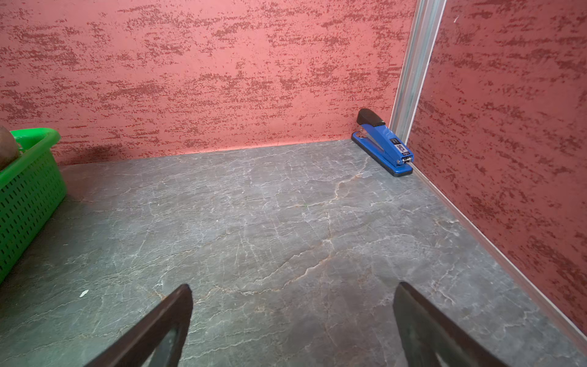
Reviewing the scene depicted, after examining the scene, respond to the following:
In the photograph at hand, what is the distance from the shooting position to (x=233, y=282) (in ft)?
0.727

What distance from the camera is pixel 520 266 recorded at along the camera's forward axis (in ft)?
0.858

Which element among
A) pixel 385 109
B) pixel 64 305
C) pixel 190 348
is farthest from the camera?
pixel 385 109

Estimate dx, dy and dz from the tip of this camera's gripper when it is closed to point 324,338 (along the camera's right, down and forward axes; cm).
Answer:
(3.1, 7.9, 8.4)

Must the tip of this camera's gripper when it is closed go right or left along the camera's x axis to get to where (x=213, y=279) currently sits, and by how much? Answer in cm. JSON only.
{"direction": "left", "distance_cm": 8.3}

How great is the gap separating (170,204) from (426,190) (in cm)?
39.7

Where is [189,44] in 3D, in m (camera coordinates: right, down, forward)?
(-0.176, -0.220, 0.361)

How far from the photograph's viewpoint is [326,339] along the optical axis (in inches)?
6.98

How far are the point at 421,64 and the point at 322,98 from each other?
0.192 meters

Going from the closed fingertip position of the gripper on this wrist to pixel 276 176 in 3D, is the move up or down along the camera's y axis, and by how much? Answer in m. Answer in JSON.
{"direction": "up", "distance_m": 0.053}

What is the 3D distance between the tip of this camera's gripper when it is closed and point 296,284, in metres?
0.133

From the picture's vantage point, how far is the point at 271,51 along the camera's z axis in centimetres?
37.9

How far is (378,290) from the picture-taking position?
20.7 centimetres

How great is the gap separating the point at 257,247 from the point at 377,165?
0.251 meters

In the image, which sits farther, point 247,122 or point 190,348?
point 247,122

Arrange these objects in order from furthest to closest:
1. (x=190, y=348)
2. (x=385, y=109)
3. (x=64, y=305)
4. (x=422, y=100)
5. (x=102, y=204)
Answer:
(x=385, y=109), (x=422, y=100), (x=102, y=204), (x=64, y=305), (x=190, y=348)

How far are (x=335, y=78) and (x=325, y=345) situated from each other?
407 millimetres

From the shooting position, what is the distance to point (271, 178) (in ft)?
1.189

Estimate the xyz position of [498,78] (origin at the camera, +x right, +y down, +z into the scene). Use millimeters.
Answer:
(274, -123, 269)

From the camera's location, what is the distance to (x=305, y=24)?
363mm

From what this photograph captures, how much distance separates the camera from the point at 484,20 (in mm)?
281

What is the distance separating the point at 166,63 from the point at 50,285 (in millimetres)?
343

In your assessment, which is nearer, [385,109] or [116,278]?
[116,278]

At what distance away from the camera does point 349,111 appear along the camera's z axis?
0.457 metres

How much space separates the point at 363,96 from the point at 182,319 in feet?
1.525

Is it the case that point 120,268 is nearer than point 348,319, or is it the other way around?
point 348,319

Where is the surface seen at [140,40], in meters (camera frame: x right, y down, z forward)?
(-0.256, -0.221, 0.352)
